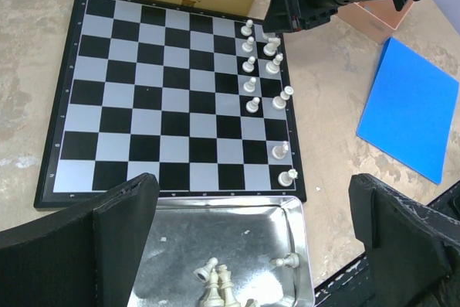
What forward distance along the gripper's pointing direction separates the fingertips from the white pawn seen at x=280, y=100? (in metres)
Approx. 0.244 meters.

How far are the gripper fingertips from the board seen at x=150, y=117? (in metres)
Approx. 0.270 meters.

What's the left-right separation from the fingertips to the white pawn seen at x=280, y=100? (in metres)
0.015 meters to the right.

